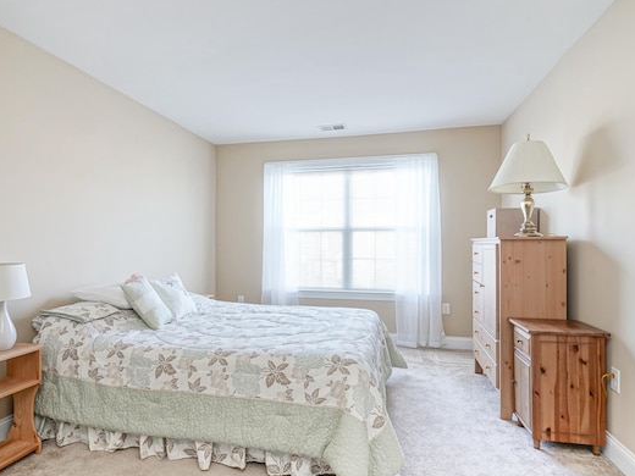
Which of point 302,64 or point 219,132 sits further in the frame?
point 219,132

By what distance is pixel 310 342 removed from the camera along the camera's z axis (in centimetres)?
221

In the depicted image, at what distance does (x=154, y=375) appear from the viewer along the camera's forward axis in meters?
2.00

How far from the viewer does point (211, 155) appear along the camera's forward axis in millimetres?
4813

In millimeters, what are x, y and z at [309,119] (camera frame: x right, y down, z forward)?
(-96, -1246, 3921)

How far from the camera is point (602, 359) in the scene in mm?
2196

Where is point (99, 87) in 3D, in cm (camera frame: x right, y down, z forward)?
(-175, -121, 287)

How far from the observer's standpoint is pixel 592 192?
241 cm

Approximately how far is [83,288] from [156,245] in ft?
3.49

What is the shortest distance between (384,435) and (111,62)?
294 centimetres

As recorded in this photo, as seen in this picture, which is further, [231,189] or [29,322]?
[231,189]

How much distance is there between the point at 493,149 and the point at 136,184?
3766 mm

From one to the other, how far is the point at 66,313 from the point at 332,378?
5.56 ft

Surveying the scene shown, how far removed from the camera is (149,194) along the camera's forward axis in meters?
3.50

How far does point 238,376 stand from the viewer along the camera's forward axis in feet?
6.38

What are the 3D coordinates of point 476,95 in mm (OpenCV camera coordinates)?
(1391, -1256, 3424)

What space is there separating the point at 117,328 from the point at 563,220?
10.3 feet

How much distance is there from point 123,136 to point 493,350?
11.3ft

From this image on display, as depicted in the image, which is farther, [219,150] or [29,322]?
[219,150]

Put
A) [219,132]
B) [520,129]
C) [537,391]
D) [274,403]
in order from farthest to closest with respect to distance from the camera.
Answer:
[219,132] → [520,129] → [537,391] → [274,403]

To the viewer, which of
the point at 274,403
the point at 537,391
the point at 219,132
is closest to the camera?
the point at 274,403

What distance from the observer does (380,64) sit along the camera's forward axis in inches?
108

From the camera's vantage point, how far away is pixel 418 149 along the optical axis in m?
4.45
